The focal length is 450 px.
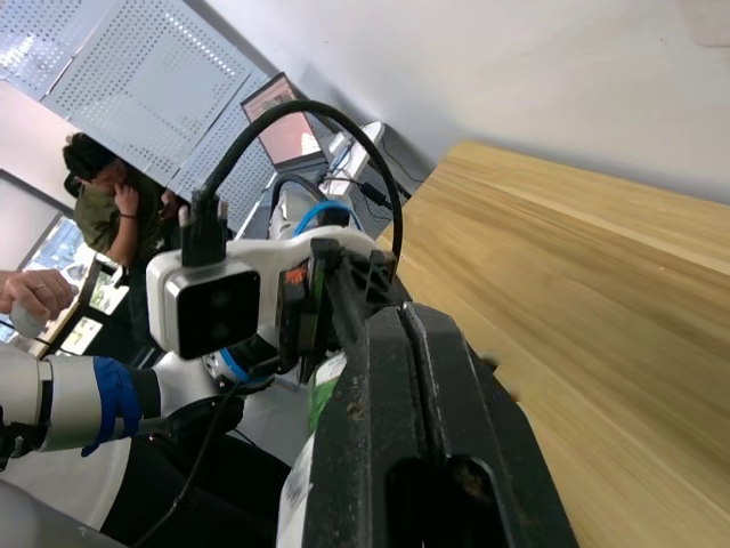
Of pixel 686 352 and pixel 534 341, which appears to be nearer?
pixel 686 352

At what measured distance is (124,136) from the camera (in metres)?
1.306

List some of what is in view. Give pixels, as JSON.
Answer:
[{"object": "seated person", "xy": [97, 187]}]

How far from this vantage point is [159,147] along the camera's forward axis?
1.353 metres

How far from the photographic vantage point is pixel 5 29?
1101 mm

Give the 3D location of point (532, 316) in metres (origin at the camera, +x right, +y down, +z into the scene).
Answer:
(0.154, 0.040, 0.415)

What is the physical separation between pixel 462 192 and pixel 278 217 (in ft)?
1.197

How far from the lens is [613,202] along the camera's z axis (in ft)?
1.391

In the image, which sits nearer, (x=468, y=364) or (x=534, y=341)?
(x=468, y=364)

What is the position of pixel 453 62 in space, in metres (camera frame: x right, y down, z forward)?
(0.105, -0.258, 0.538)

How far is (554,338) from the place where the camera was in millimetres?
387

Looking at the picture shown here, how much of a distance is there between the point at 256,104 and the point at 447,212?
30.81 inches

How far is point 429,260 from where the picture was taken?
0.566 metres

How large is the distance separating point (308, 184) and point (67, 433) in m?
0.238

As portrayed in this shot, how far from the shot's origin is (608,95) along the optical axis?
0.378m

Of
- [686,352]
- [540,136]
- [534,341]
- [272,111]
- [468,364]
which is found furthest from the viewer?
[540,136]

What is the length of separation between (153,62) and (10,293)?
982 millimetres

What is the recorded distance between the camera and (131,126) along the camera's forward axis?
1.301m
